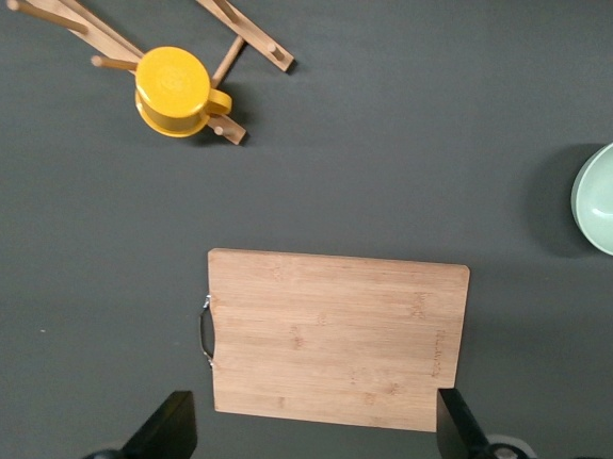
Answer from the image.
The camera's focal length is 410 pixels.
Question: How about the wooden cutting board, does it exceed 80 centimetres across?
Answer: no

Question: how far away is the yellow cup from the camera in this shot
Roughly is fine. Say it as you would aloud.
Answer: thirty-nine centimetres

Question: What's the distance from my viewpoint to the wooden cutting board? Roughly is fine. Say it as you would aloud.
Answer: fifty-five centimetres

